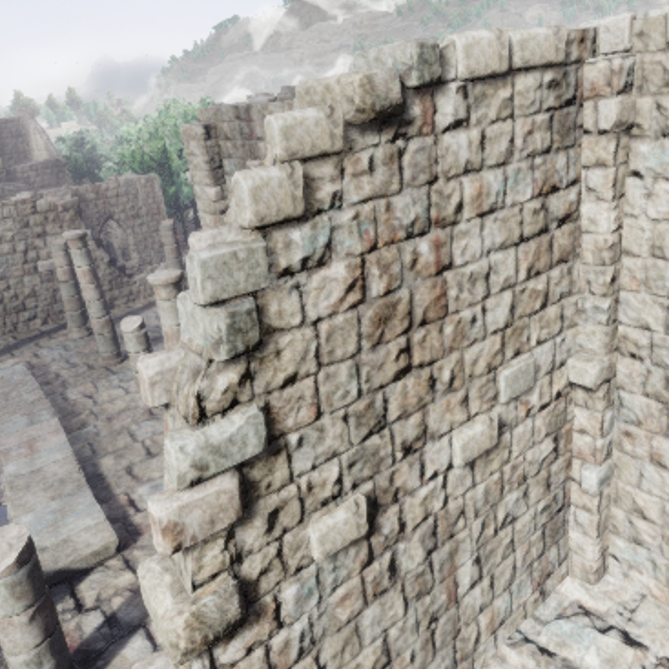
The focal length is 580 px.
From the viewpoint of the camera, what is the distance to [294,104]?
418 inches

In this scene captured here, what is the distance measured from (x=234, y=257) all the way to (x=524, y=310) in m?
3.39

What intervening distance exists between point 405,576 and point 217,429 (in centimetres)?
287

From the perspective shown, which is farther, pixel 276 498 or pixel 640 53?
pixel 640 53

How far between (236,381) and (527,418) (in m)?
3.74

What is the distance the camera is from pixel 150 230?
115 feet

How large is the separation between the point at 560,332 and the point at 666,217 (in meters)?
1.66

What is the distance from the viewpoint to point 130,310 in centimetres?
2264

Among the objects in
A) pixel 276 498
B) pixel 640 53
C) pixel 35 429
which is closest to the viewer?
pixel 276 498

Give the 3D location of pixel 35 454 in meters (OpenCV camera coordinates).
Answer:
(-6.11, 2.38, 12.65)

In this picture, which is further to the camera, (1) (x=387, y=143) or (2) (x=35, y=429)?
(2) (x=35, y=429)

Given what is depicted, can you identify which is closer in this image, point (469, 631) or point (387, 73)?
point (387, 73)

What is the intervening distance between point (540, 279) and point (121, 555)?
312 inches

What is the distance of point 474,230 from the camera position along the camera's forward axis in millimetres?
5365

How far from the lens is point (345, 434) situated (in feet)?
16.8

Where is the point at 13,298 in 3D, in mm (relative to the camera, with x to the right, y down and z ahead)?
(-11328, -1411, 21183)

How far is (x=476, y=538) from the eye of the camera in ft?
21.9

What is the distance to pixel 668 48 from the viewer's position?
525cm

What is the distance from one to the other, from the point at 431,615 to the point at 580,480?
2558 mm

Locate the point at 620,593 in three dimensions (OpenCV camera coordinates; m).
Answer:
(3.68, 3.27, 7.75)

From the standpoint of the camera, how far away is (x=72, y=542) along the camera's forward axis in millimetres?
9942

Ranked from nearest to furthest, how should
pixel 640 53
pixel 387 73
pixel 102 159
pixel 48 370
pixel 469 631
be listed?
pixel 387 73 → pixel 640 53 → pixel 469 631 → pixel 48 370 → pixel 102 159

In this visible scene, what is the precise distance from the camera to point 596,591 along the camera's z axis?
7839 mm
